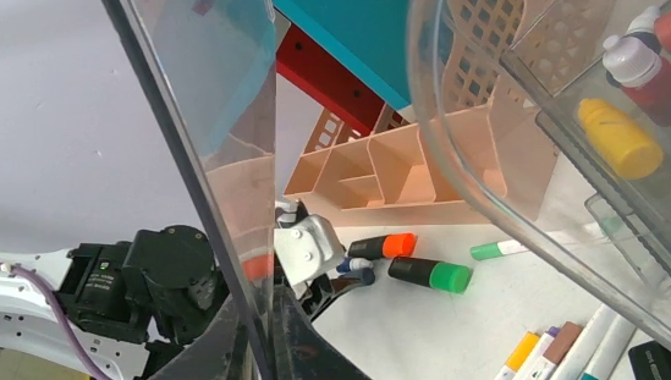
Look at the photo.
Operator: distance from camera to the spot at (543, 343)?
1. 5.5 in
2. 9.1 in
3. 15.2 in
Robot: 3
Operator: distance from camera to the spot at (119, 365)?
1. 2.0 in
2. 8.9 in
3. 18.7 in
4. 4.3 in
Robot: 3
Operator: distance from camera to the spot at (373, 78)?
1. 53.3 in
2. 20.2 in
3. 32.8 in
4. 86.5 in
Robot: 2
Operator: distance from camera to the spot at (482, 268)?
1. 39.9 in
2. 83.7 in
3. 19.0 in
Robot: 3
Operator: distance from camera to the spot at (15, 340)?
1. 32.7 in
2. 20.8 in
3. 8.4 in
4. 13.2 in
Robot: 2
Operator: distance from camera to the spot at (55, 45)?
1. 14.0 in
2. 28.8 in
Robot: 2
